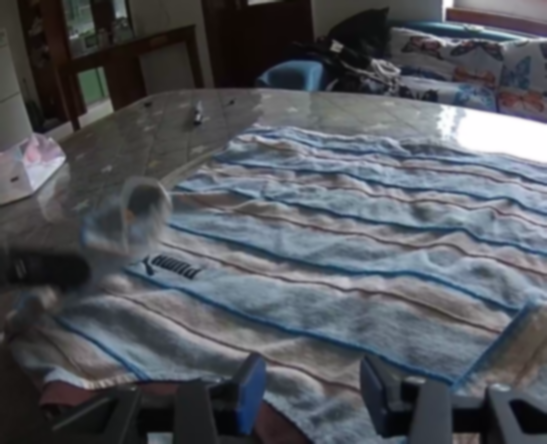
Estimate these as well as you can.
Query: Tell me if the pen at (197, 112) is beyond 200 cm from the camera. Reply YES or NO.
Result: NO
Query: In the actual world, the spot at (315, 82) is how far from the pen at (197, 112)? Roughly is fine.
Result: Roughly 108 cm in a straight line.
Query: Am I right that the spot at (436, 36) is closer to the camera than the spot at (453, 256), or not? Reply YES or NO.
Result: NO
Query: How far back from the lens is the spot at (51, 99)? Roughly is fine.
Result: Estimated at 388 cm.
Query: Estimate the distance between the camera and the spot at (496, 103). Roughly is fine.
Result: Around 150 cm.
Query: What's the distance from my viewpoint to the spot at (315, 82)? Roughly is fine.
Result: The spot at (315, 82) sits about 157 cm away.
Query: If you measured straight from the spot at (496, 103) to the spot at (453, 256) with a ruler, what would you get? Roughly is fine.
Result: The distance is about 164 cm.
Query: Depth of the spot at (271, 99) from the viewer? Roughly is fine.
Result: Roughly 66 cm from the viewpoint.
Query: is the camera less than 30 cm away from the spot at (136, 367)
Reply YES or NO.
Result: YES
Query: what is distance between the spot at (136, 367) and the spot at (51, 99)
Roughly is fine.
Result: Roughly 476 cm.
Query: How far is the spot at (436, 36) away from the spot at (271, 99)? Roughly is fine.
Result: Best guess: 146 cm.
